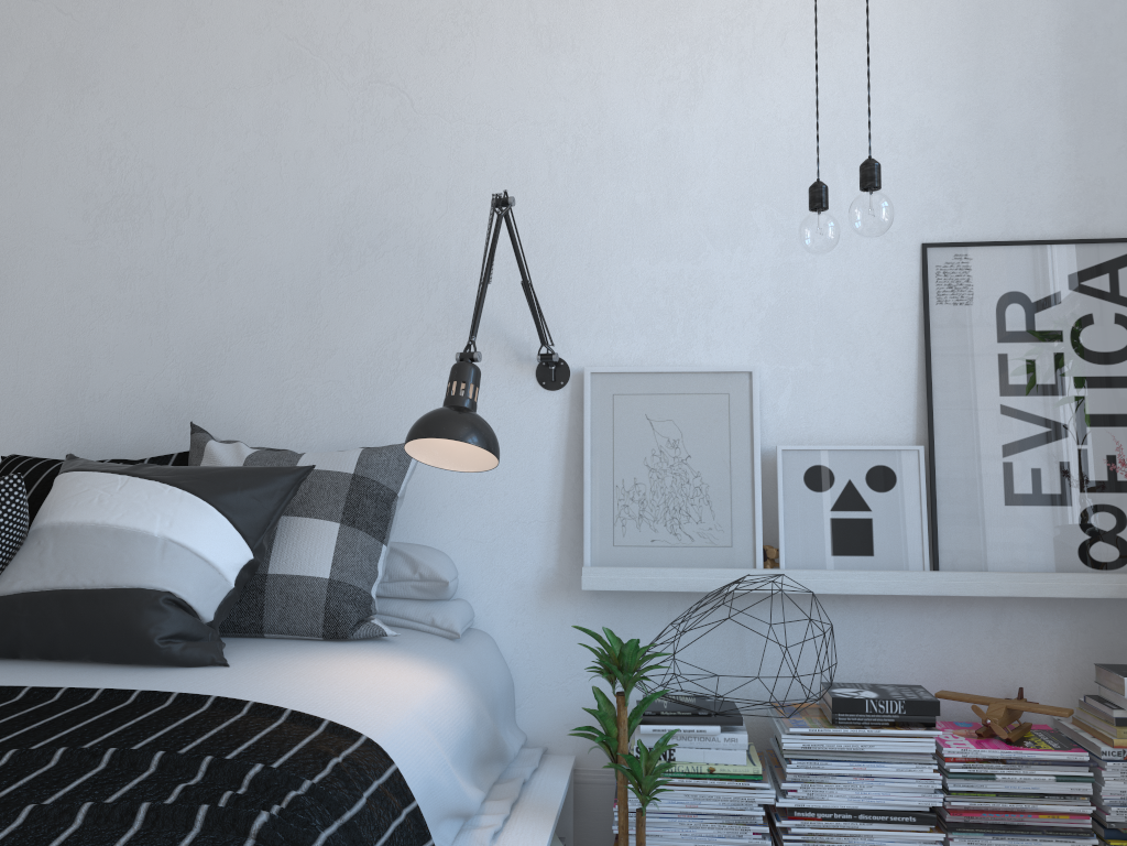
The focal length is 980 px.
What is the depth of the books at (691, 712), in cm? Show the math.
Edges: (643, 713), (742, 716)
Actual size ≈ 23.5 cm
Size in the image = sqrt((742 - 643)^2 + (716 - 713)^2) = 99 px
Depth = focal length * actual size / size in the image = 980 * 23.5 / 99 = 232.6 cm
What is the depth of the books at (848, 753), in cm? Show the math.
Edges: (783, 753), (931, 754)
Actual size ≈ 34.8 cm
Size in the image = sqrt((931 - 783)^2 + (754 - 753)^2) = 148 px
Depth = focal length * actual size / size in the image = 980 * 34.8 / 148 = 230.4 cm
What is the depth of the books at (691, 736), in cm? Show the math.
Edges: (635, 736), (748, 738)
Actual size ≈ 26.9 cm
Size in the image = sqrt((748 - 635)^2 + (738 - 736)^2) = 113 px
Depth = focal length * actual size / size in the image = 980 * 26.9 / 113 = 233.3 cm
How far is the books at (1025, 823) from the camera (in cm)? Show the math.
Edges: (939, 820), (1091, 828)
Actual size ≈ 35.4 cm
Size in the image = sqrt((1091 - 939)^2 + (828 - 820)^2) = 152 px
Depth = focal length * actual size / size in the image = 980 * 35.4 / 152 = 228.2 cm
